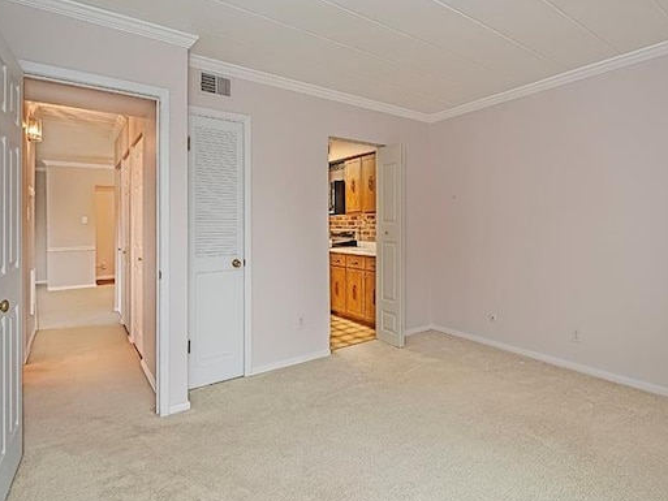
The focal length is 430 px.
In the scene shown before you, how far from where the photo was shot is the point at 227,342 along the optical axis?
3.77 meters

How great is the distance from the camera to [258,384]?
367cm

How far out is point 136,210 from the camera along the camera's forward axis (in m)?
4.84

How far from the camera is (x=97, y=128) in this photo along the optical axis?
6.71m

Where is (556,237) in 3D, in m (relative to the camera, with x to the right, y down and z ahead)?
(2.10, -0.13, 3.91)

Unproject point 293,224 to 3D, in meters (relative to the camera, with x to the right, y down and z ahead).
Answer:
(-0.38, -0.25, 4.09)

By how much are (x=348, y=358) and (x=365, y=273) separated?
1.43m

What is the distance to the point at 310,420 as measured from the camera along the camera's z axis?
2978 mm

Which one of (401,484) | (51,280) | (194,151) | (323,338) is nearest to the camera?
(401,484)

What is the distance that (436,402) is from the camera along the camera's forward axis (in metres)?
3.21

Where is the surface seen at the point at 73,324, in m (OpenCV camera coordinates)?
(-3.44, 0.97, 5.96)

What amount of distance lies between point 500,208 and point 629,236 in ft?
4.18

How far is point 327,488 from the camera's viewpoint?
2222mm

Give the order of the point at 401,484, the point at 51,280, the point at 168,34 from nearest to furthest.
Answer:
the point at 401,484 → the point at 168,34 → the point at 51,280

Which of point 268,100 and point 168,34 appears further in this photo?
point 268,100

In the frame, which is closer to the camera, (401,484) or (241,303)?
(401,484)

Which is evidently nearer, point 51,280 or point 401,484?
point 401,484

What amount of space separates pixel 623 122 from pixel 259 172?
3.11 m

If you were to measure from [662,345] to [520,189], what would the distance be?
1800mm

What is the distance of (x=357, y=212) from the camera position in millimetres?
6245

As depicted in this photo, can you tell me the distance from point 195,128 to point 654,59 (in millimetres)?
3674

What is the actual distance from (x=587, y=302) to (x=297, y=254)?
2666 mm

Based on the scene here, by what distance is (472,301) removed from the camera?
4782mm
